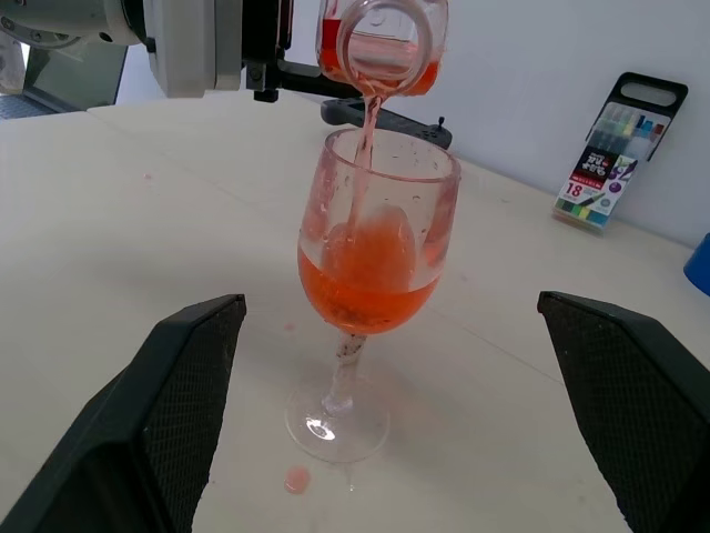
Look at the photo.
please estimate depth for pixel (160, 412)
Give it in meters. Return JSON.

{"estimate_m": 0.062}

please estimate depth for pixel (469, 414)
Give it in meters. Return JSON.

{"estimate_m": 0.289}

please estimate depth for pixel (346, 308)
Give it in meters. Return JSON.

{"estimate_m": 0.209}

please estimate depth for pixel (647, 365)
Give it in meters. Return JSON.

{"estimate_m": 0.068}

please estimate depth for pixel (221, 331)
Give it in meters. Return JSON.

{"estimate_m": 0.087}

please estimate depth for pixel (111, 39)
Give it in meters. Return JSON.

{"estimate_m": 0.226}

